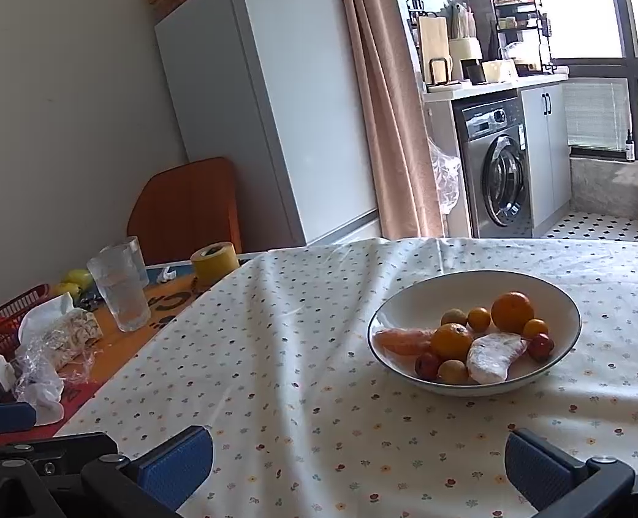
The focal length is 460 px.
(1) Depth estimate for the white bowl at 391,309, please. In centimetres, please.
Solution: 47 cm
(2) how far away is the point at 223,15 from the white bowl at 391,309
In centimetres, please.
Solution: 106 cm
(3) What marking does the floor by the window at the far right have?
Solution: Small dark spots
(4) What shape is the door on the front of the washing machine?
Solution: Round
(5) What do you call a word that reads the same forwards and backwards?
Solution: A palindrome
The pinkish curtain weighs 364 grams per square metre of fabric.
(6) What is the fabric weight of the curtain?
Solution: 364 grams per square metre
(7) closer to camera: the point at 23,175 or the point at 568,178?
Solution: The point at 23,175
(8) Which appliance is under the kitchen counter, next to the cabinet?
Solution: Washer
